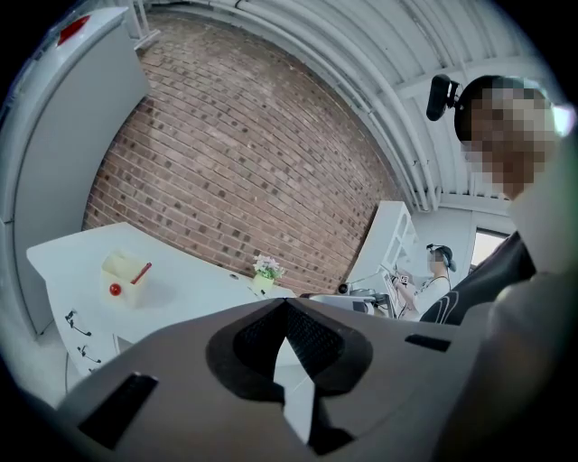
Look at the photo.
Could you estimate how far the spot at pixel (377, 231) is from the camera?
124.5 centimeters.
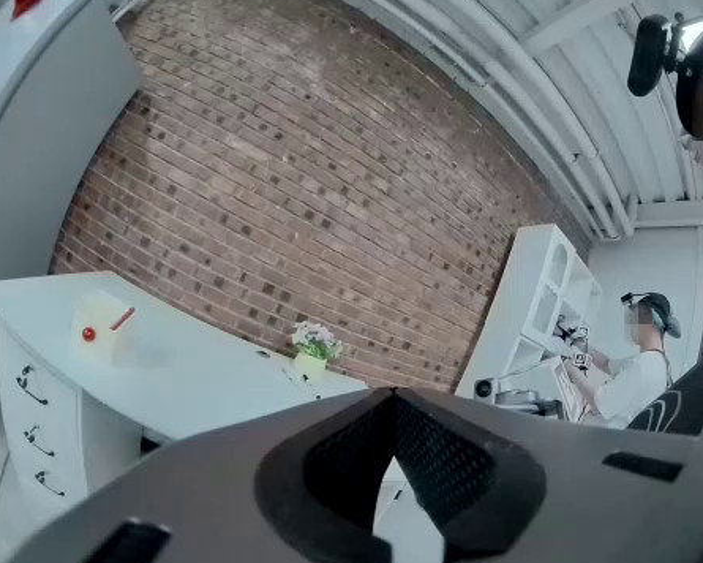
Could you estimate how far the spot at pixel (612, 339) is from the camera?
131.2 centimeters.
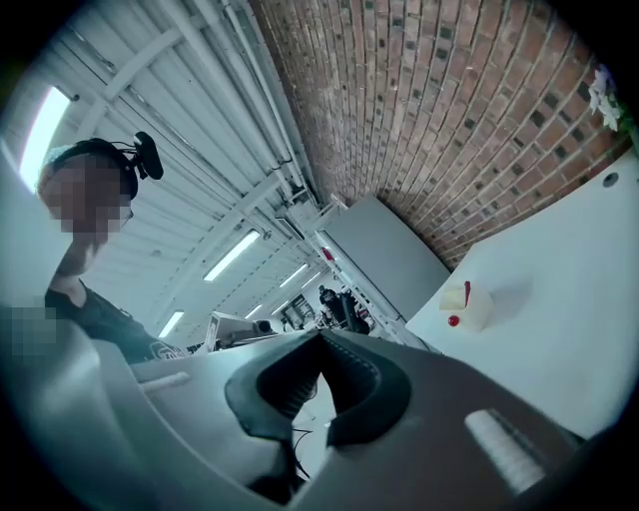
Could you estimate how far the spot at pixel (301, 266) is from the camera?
436.0 centimeters.
